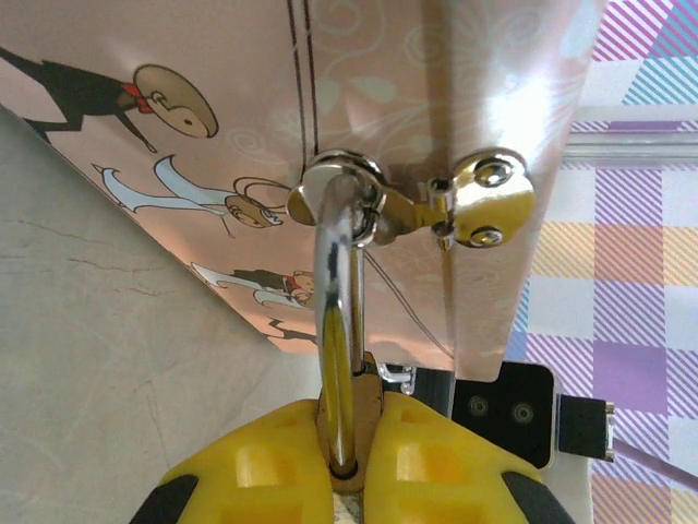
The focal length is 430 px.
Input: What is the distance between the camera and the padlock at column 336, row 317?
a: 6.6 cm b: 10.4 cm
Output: a: 6.6 cm
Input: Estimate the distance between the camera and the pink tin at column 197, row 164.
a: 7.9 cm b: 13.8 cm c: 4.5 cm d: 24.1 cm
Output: a: 7.9 cm
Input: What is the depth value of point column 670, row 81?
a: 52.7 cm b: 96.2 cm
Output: a: 52.7 cm
